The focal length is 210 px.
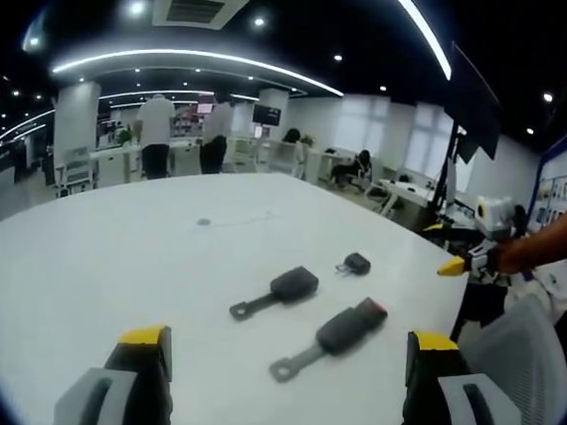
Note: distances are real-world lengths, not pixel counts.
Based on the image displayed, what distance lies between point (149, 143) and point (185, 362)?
2529 millimetres

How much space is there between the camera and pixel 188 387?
0.512 ft

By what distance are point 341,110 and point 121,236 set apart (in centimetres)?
581.3

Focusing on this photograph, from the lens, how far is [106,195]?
625 millimetres

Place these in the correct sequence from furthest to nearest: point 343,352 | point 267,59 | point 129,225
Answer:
point 267,59 > point 129,225 > point 343,352

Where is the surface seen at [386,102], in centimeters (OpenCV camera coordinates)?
(242.3, -271.3, 413.3)

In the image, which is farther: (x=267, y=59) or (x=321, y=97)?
(x=321, y=97)

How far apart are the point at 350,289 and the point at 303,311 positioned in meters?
0.118

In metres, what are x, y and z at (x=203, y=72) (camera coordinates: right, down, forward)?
(-2.074, -3.733, 4.353)

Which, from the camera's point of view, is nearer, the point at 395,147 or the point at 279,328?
the point at 279,328

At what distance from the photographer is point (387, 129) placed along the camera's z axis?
4.228m

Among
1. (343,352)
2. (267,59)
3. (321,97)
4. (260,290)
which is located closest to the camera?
(343,352)

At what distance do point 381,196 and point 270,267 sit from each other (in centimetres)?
267.1

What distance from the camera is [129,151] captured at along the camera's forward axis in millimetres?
2240

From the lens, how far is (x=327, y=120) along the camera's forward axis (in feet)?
18.066

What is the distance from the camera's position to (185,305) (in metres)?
0.275

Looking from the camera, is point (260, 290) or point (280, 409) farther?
point (260, 290)

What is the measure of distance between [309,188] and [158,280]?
86.9 cm

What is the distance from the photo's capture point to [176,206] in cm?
61.7

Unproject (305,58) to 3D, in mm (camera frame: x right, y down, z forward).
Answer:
(479, -3497, 3807)

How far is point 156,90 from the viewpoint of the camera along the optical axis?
426.8 centimetres

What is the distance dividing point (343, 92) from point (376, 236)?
5.641m

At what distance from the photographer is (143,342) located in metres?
0.066
